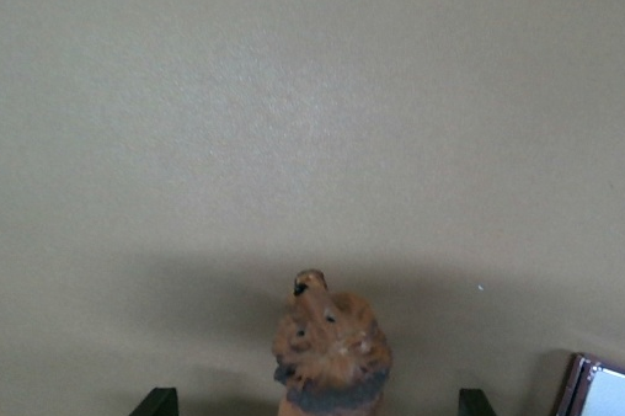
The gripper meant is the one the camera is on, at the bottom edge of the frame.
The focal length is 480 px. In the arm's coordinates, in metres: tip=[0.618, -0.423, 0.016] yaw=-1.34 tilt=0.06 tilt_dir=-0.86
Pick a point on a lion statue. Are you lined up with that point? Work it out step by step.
Lion statue: pixel (327, 411)
Where the gripper would land: (319, 399)
Gap right in the picture ≈ 0.002 m
Gap up in the picture ≈ 0.010 m (measured in the arm's xy plane; from this camera angle, the point appears below the landing spot)
Picture right, in the arm's axes = (cos(yaw), sin(yaw)) = (cos(-1.34), sin(-1.34)) = (0.229, -0.973)
Picture up, in the arm's axes = (-sin(yaw), cos(yaw)) = (0.973, 0.229)
Move = gap right × picture right + gap up × picture up = 0.002 × (0.229, -0.973) + 0.010 × (0.973, 0.229) = (0.010, 0.000) m
Target = tip + move = (0.618, -0.423) + (0.010, 0.000) = (0.628, -0.423) m
Length of the move = √(0.010² + 0.000²) = 0.010 m
Lined up (within 0.02 m)? 0.010 < 0.02, so yes
